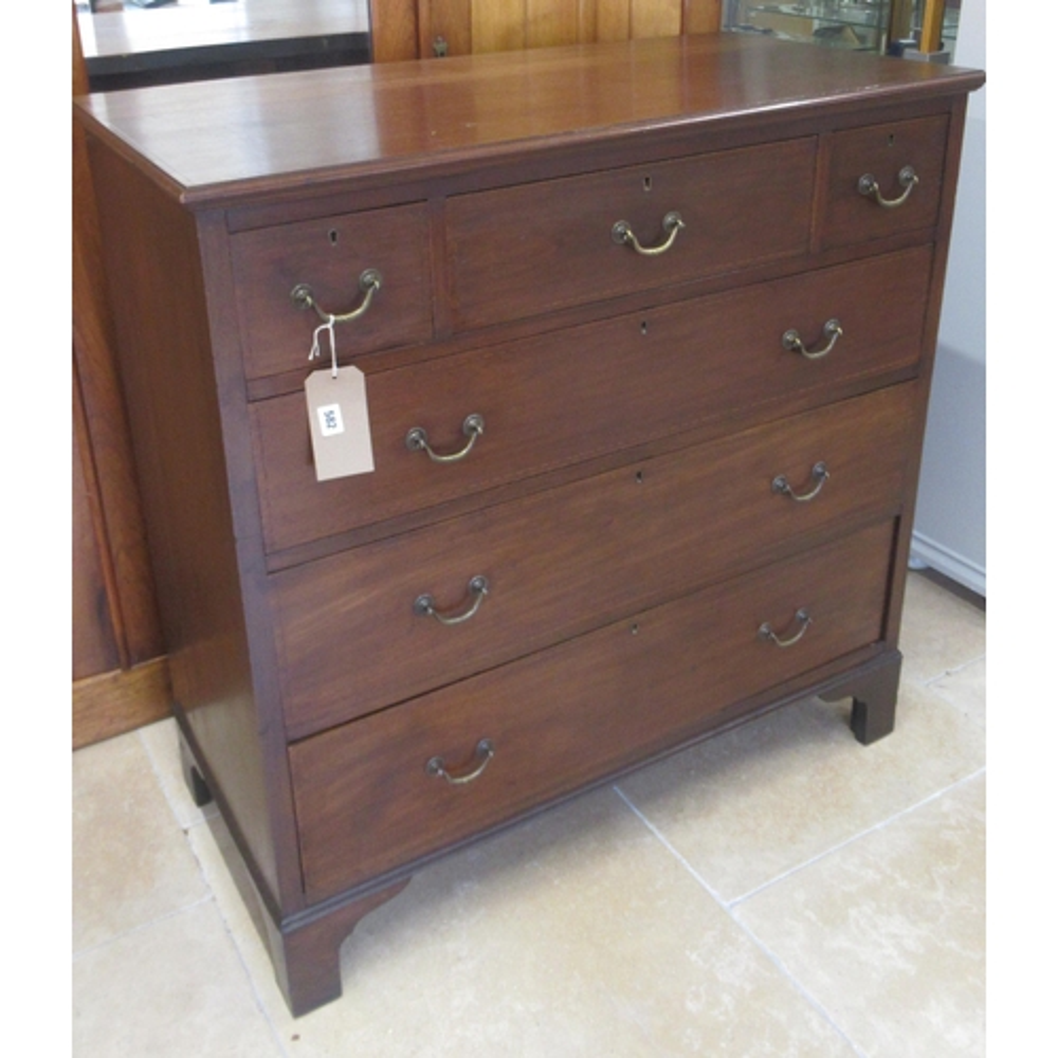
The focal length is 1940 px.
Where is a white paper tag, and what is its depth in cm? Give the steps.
Pixel: (339, 422)
Edge pixels: (333, 371), (345, 477)
Size in pixels = √((345 - 333)² + (477 - 371)²) = 107 px
Actual size ≈ 11.4 cm
Distance from the camera = focal length × actual size / size in pixels = 1940 × 11.4 / 107 = 206.7 cm
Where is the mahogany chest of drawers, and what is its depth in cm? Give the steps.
Pixel: (519, 426)
Edge pixels: (189, 773), (883, 62)
Size in pixels = √((883 - 189)² + (773 - 62)²) = 994 px
Actual size ≈ 117.4 cm
Distance from the camera = focal length × actual size / size in pixels = 1940 × 117.4 / 994 = 229.1 cm
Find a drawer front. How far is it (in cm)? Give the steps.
Pixel: (589, 392)
Edge pixels: (265, 487), (925, 290)
Size in pixels = √((925 - 265)² + (487 - 290)²) = 689 px
Actual size ≈ 80.7 cm
Distance from the camera = focal length × actual size / size in pixels = 1940 × 80.7 / 689 = 227.2 cm
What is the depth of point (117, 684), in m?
2.82
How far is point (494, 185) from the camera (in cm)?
209.6
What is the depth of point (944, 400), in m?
3.10
